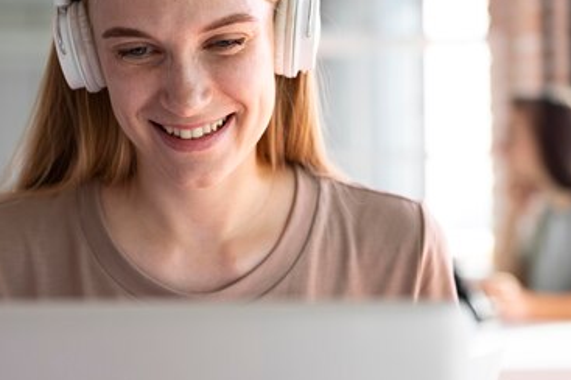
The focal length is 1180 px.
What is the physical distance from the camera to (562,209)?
10.7 ft

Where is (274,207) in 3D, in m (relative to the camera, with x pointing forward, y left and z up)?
(1.29, 0.01, -0.02)

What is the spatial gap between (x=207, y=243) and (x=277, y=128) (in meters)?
0.17

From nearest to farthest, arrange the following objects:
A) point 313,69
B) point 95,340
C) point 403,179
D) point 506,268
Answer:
point 95,340 → point 313,69 → point 506,268 → point 403,179

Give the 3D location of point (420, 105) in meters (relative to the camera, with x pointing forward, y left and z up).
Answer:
(6.22, -0.71, 0.44)

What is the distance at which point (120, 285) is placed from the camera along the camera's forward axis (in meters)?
1.20

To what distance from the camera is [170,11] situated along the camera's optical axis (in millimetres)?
1090

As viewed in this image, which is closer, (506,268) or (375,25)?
(506,268)

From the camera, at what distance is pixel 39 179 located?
4.35 feet

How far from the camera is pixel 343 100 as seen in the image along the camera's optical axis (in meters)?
7.24

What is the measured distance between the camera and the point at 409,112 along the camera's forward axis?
6477mm

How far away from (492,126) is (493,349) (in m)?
4.31

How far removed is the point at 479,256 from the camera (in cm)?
597

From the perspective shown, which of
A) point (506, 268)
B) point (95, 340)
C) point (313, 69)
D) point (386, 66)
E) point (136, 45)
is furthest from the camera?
point (386, 66)

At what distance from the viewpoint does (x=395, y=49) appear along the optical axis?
16.1ft

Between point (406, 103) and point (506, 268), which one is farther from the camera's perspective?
point (406, 103)

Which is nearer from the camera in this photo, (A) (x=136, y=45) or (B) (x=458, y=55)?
(A) (x=136, y=45)

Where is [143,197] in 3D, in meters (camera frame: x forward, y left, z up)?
(1.29, 0.15, -0.01)

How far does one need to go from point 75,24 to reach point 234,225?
0.89ft

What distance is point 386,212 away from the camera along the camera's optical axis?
1.27 m

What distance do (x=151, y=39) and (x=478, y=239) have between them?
17.3 ft

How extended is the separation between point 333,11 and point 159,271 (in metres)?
7.65

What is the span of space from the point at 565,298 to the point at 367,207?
1856 millimetres
